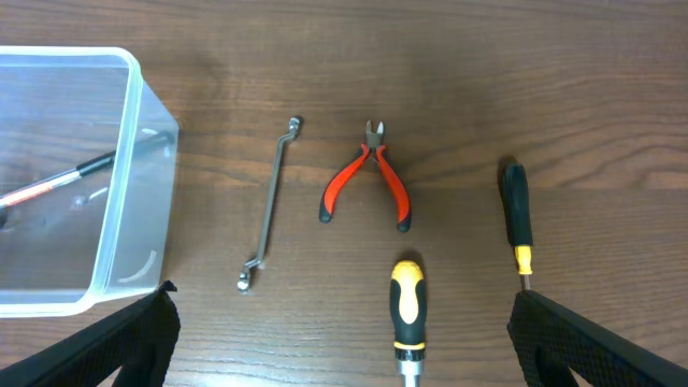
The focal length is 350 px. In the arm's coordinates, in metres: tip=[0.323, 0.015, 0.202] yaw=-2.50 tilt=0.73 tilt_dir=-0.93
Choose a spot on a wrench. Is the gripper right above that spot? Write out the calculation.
Wrench: pixel (254, 262)
Going straight down, the gripper lands at: (340, 307)
Error right in the picture: about -0.074 m
Error up in the picture: about 0.035 m
Picture right, in the arm's axes = (cos(yaw), sin(yaw)) = (cos(-2.50), sin(-2.50)) = (-0.801, -0.598)
Picture up, in the arm's axes = (-sin(yaw), cos(yaw)) = (0.598, -0.801)
Move = error right * picture right + error up * picture up = -0.074 * (-0.801, -0.598) + 0.035 * (0.598, -0.801) = (0.080, 0.016) m
Target = tip + move = (0.323, 0.015) + (0.080, 0.016) = (0.403, 0.031) m
Length of the move = sqrt(0.080^2 + 0.016^2) = 0.082 m
Lined up (within 0.02 m)? 0.082 >= 0.02, so no
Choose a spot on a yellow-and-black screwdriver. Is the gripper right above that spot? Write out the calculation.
Yellow-and-black screwdriver: pixel (406, 288)
Going straight down, the gripper lands at: (340, 307)
Error right in the picture: about 0.052 m
Error up in the picture: about 0.014 m
Picture right, in the arm's axes = (cos(yaw), sin(yaw)) = (cos(-2.50), sin(-2.50)) = (-0.801, -0.598)
Picture up, in the arm's axes = (-sin(yaw), cos(yaw)) = (0.598, -0.801)
Move = error right * picture right + error up * picture up = 0.052 * (-0.801, -0.598) + 0.014 * (0.598, -0.801) = (-0.033, -0.042) m
Target = tip + move = (0.323, 0.015) + (-0.033, -0.042) = (0.290, -0.027) m
Length of the move = sqrt((-0.033)^2 + (-0.042)^2) = 0.053 m
Lined up (within 0.02 m)? 0.053 >= 0.02, so no
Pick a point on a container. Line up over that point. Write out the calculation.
Container: pixel (84, 230)
Going straight down, the gripper lands at: (340, 307)
Error right in the picture: about -0.232 m
Error up in the picture: about 0.062 m
Picture right, in the arm's axes = (cos(yaw), sin(yaw)) = (cos(-2.50), sin(-2.50)) = (-0.801, -0.598)
Picture up, in the arm's axes = (-sin(yaw), cos(yaw)) = (0.598, -0.801)
Move = error right * picture right + error up * picture up = -0.232 * (-0.801, -0.598) + 0.062 * (0.598, -0.801) = (0.223, 0.089) m
Target = tip + move = (0.323, 0.015) + (0.223, 0.089) = (0.546, 0.104) m
Length of the move = sqrt(0.223^2 + 0.089^2) = 0.240 m
Lined up already (within 0.02 m)? 0.240 >= 0.02, so no
